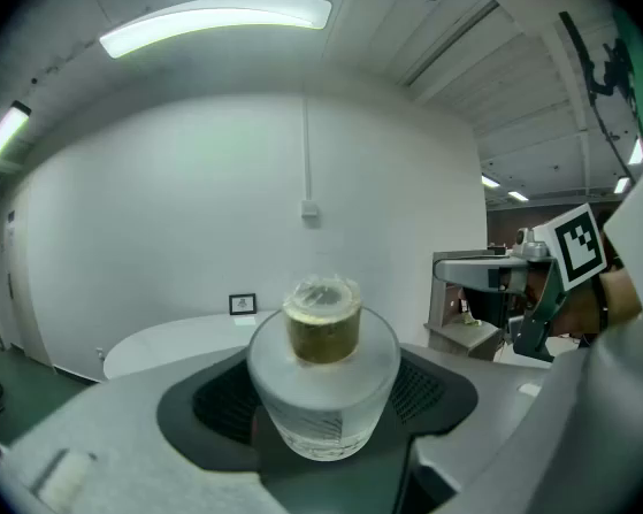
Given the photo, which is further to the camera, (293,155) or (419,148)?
(419,148)

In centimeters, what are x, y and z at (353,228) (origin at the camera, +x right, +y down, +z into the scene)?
(20.4, -18.4, 108.2)

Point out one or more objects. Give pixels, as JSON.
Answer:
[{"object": "bottle", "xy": [323, 368]}]

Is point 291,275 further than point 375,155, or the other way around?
point 375,155

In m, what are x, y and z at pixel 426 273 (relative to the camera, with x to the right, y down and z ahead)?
(0.826, 0.124, 1.242)

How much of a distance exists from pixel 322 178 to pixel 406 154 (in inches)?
29.44

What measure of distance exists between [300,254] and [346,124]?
38.13 inches

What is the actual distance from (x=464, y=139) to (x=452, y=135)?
0.741 ft

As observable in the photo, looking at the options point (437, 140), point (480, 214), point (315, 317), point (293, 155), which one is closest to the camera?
point (315, 317)

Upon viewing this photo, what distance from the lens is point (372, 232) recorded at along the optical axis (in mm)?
1114

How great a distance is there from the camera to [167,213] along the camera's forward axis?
0.81 meters

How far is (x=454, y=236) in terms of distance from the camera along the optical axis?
1320mm

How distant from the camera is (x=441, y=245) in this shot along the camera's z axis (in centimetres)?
127.6

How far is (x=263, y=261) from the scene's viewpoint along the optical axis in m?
0.96

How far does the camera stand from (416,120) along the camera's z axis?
3.963 feet

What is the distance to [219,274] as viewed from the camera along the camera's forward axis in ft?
2.96

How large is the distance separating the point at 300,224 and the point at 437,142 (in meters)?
1.51

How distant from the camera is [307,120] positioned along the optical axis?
98.7 cm
